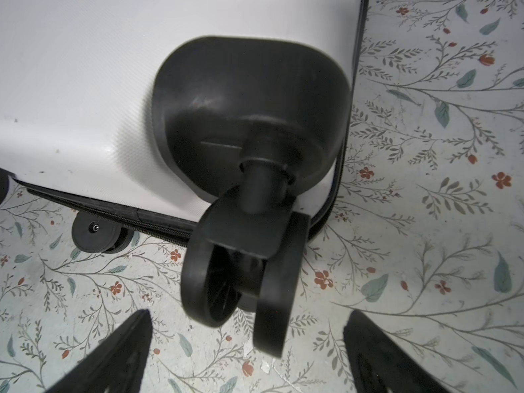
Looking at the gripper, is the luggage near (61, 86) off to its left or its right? Going by the photo, left.
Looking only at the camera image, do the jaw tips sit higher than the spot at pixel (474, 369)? Yes.
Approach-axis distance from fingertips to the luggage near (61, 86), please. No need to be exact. 45mm or so.
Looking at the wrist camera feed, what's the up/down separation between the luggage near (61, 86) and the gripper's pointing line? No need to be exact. About 83mm up.
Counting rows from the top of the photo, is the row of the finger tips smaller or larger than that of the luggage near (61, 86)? The row number is larger for the finger tips.
